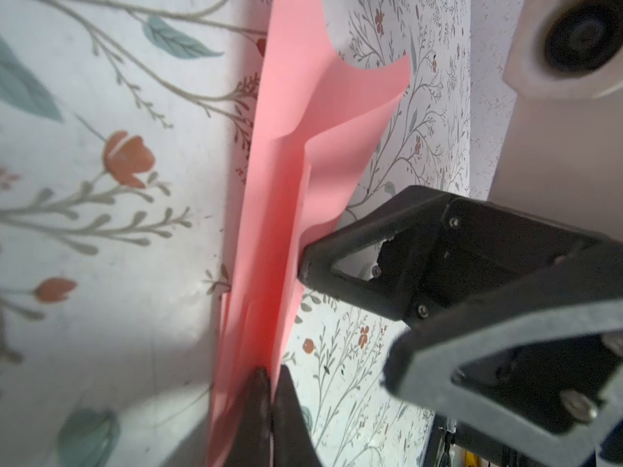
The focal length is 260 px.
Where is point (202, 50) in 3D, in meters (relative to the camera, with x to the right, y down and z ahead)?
(-0.031, -0.049, 0.071)

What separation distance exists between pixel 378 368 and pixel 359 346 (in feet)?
0.138

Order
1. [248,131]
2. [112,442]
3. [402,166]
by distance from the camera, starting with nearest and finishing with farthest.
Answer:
[112,442] → [248,131] → [402,166]

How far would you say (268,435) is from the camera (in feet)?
0.211

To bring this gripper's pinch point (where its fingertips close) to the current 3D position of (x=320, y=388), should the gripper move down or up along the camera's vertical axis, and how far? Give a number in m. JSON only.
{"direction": "down", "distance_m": 0.023}

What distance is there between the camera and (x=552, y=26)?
0.322 ft

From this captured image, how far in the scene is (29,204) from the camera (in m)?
0.043

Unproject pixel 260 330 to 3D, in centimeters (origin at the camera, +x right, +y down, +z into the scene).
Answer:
(-1.9, 3.2, 9.2)

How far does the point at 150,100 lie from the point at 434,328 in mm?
87

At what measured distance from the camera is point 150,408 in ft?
0.210

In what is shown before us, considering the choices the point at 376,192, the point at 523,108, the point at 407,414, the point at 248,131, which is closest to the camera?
the point at 248,131

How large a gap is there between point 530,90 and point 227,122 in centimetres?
11.0

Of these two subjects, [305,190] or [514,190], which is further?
[514,190]

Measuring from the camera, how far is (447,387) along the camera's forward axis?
0.072m

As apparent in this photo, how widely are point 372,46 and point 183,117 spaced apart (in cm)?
13.9

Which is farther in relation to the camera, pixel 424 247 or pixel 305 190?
pixel 424 247

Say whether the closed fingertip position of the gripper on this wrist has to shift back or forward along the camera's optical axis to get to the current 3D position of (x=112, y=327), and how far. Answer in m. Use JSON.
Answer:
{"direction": "back", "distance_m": 0.038}

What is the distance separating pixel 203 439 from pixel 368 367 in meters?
0.126

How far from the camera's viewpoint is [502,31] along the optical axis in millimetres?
462

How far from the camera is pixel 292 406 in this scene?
0.072 metres

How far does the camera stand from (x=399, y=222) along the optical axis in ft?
0.390

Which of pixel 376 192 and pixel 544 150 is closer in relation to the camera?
pixel 544 150

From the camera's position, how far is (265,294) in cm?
9.3

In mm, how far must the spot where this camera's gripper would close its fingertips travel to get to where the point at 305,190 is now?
66

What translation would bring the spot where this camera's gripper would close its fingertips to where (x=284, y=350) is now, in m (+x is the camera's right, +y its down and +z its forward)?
(0.003, -0.004, 0.015)

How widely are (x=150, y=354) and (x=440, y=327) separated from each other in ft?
0.239

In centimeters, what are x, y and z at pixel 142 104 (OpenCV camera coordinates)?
(-4.1, -3.0, 5.8)
